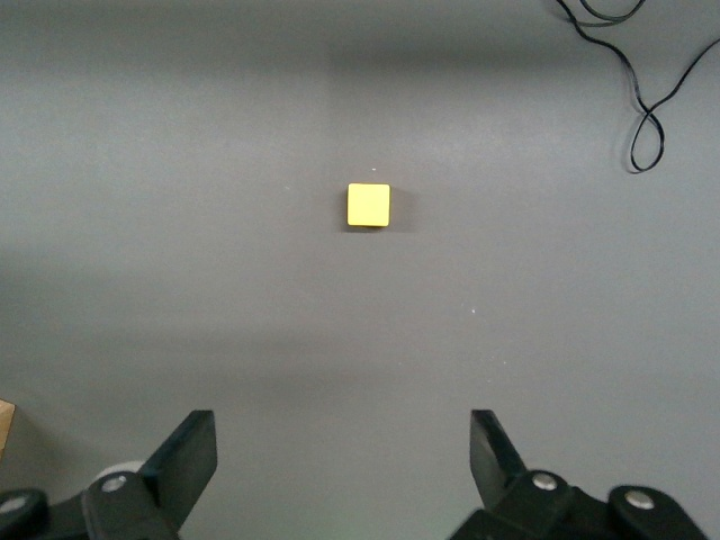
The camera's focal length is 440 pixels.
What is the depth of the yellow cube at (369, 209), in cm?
54.7
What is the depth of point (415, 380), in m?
0.616
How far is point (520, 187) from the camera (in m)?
0.566
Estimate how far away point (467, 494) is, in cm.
63.7
